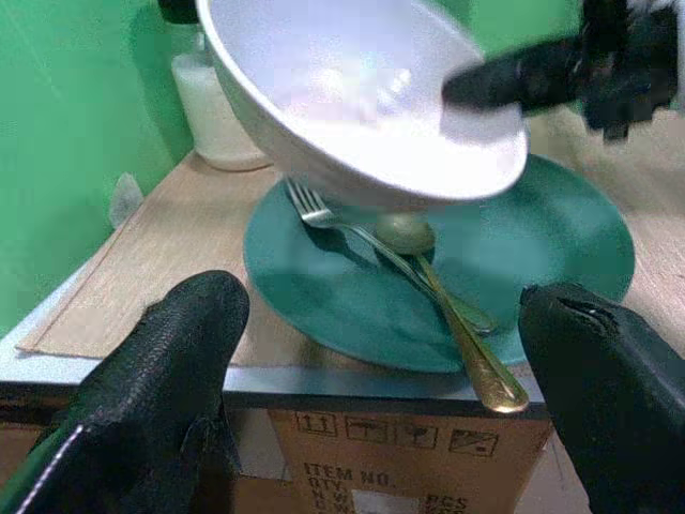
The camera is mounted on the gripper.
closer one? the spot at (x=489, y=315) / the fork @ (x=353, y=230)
The spot at (x=489, y=315).

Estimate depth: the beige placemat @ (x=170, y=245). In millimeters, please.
322 mm.

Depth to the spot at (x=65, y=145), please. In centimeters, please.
29.8 cm.

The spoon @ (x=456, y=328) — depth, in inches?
8.2 in.

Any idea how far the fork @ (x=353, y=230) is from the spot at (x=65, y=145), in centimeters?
20.6 cm.

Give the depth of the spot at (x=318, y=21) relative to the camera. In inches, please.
9.4 in.

